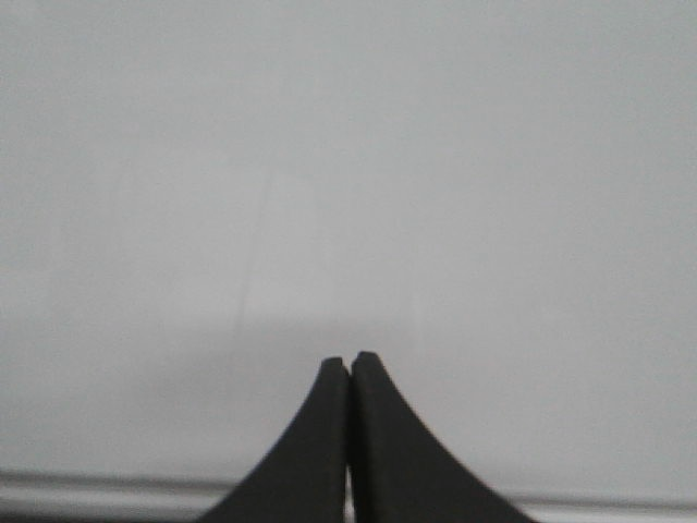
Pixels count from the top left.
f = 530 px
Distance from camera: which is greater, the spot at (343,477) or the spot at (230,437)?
the spot at (230,437)

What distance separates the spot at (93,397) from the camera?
roughly 23.4 cm

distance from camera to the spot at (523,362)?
roughly 24.8 cm

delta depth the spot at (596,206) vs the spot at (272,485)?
roughly 17.7 cm

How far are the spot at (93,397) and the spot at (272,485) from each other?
roughly 19.7 cm

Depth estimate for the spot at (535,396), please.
roughly 24.8 cm

